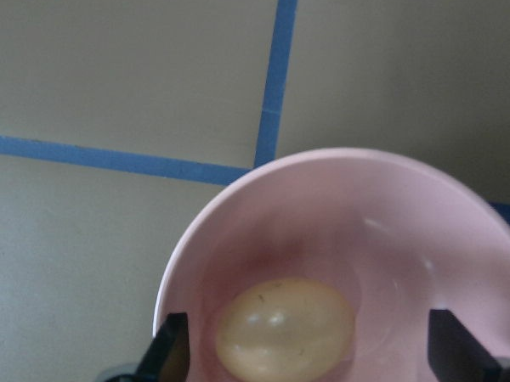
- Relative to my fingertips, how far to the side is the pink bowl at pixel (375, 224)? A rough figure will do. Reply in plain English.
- 3 centimeters right, approximately.
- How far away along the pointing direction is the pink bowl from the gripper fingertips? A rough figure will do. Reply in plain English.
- Still 2 centimeters.
